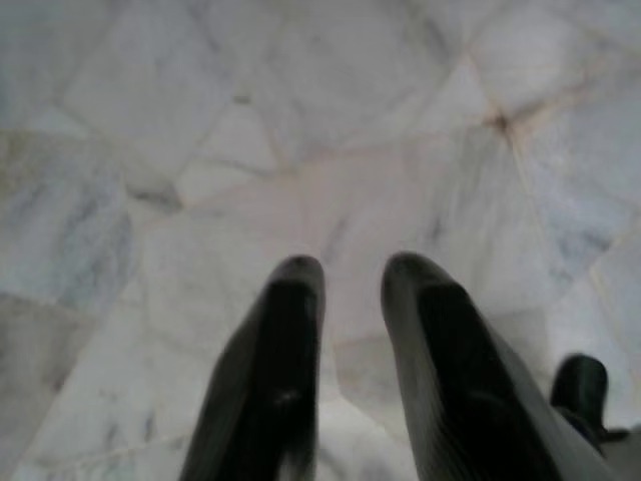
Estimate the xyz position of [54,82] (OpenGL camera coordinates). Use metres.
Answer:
(-0.581, 0.339, -0.874)

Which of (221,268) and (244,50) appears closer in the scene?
(221,268)

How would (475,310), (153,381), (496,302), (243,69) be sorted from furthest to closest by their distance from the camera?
(243,69)
(153,381)
(496,302)
(475,310)

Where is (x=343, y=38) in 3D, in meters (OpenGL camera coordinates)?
(0.041, 0.404, -0.812)

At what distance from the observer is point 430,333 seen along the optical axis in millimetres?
65

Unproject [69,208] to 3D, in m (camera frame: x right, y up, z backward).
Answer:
(-0.527, 0.063, -0.839)

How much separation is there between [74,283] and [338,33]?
73.6 cm

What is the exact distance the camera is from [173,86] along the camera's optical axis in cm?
83.9

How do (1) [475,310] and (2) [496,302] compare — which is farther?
(2) [496,302]

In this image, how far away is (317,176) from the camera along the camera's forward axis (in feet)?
2.456

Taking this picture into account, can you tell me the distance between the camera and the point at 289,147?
777 millimetres

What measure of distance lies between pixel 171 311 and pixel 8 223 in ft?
1.413

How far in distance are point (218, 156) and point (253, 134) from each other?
0.082m

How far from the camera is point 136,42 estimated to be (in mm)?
860

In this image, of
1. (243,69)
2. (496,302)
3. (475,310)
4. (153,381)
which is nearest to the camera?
(475,310)

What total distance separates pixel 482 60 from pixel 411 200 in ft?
0.971

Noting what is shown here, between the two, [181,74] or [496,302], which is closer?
[496,302]

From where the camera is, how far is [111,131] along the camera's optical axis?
33.29 inches

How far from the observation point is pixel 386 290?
97 mm

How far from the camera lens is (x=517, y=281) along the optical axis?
65.5 cm

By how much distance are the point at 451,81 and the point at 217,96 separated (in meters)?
0.458

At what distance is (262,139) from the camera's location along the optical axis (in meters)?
0.792

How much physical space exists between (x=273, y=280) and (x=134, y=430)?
809 mm
